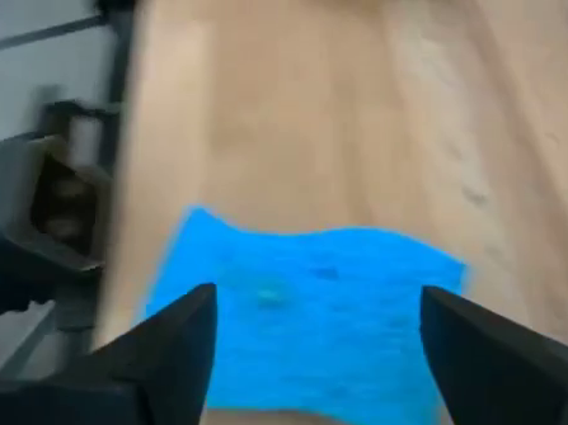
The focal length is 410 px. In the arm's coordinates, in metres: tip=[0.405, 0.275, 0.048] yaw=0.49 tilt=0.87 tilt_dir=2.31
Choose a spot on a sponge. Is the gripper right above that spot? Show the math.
Sponge: at (304, 355)
Going straight down, the gripper lands at: (344, 336)
Offset right in the picture ≈ -0.014 m
Offset up in the picture ≈ -0.006 m
Picture right, in the arm's axes = (cos(yaw), sin(yaw)) = (cos(0.49), sin(0.49)) = (0.882, 0.471)
Picture up, in the arm's axes = (-sin(yaw), cos(yaw)) = (-0.471, 0.882)
Move = offset right × picture right + offset up × picture up = -0.014 × (0.882, 0.471) + (-0.006) × (-0.471, 0.882) = (-0.010, -0.012) m
Target = tip + move = (0.405, 0.275) + (-0.010, -0.012) = (0.395, 0.263) m
Length of the move = √((-0.010)² + (-0.012)²) = 0.016 m
Lined up (within 0.02 m)? 0.016 < 0.02, so yes
